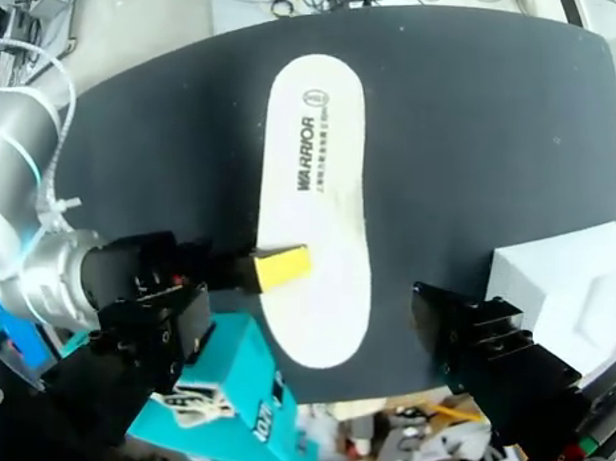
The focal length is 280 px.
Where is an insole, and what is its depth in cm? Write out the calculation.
Location: (316, 198)
Opposite edges: (259, 213), (362, 209)
Size in pixels = sqrt((362 - 259)^2 + (213 - 209)^2) = 103 px
True size: about 7.1 cm
Depth = focal length * true size / size in pixels = 280 * 7.1 / 103 = 19.3 cm
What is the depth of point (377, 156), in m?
0.34
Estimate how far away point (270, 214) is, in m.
0.19
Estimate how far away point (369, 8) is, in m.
0.30
